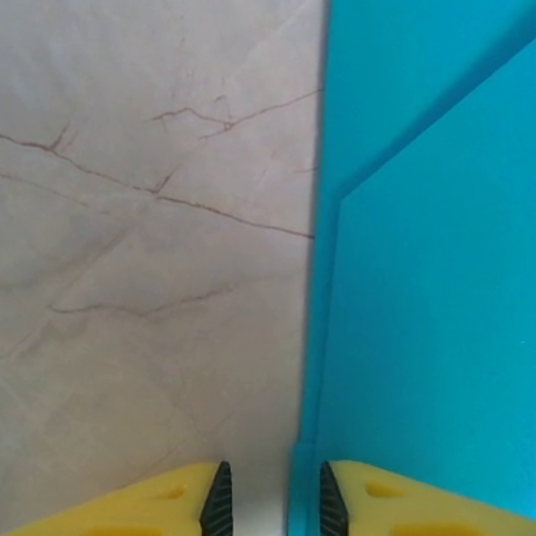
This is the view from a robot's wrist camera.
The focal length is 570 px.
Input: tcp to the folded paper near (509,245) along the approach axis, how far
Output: Estimated 2.4 cm.
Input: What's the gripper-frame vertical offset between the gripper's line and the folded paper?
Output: It's 3.3 cm up.
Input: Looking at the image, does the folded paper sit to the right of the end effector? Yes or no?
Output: yes
